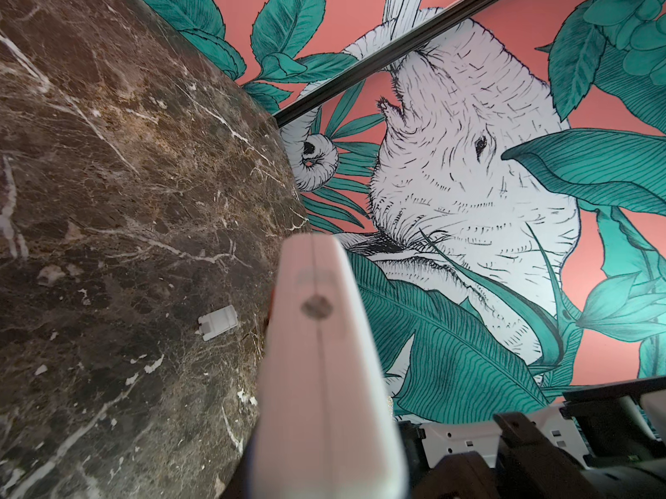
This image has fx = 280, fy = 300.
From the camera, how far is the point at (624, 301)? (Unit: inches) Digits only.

26.3

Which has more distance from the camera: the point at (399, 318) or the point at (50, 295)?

point at (399, 318)

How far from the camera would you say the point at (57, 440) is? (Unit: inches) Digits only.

6.4

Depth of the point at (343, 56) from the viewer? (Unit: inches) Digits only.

28.7

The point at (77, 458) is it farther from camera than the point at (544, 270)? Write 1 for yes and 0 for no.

0

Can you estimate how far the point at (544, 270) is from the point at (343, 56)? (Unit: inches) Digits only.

27.6

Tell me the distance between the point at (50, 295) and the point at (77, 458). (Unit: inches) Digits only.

4.0

